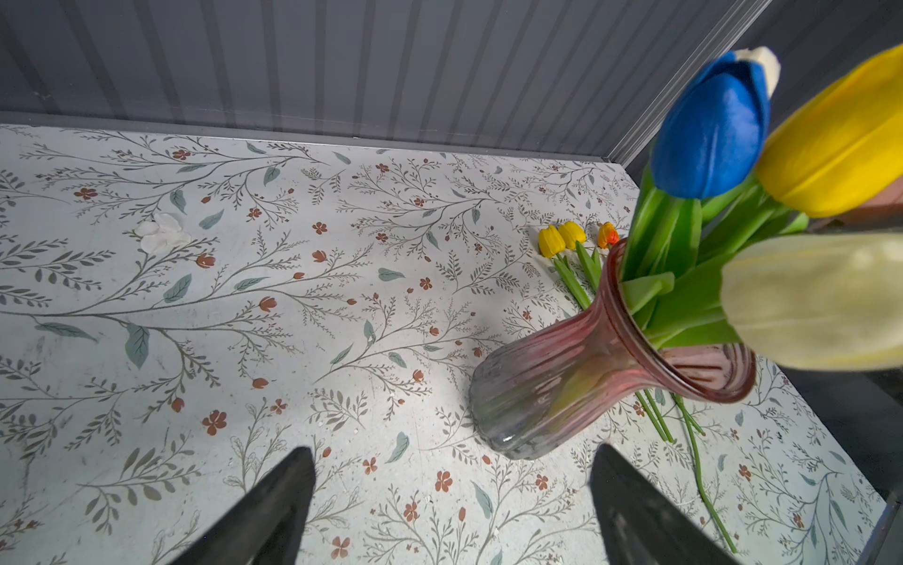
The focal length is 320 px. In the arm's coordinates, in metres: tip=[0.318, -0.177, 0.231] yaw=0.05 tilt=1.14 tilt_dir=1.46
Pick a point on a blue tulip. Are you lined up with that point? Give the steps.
Blue tulip: at (708, 132)
Where the gripper would land if lowered straight down: (365, 509)
Gap right in the image ≈ 0.067 m
Gap up in the image ≈ 0.086 m
Image right, in the arm's axes = (cos(yaw), sin(yaw)) = (cos(0.05), sin(0.05)) = (0.999, 0.050)
Image up, in the arm's axes = (-sin(yaw), cos(yaw)) = (-0.050, 0.999)
Move = gap right × image right + gap up × image up = 0.067 × (0.999, 0.050) + 0.086 × (-0.050, 0.999) = (0.063, 0.089) m
New position = tip + move = (0.318, -0.177) + (0.063, 0.089) = (0.381, -0.088) m
Distance to move = √(0.063² + 0.089²) = 0.109 m
Lined up (within 0.02 m)? 0.109 ≥ 0.02, so no
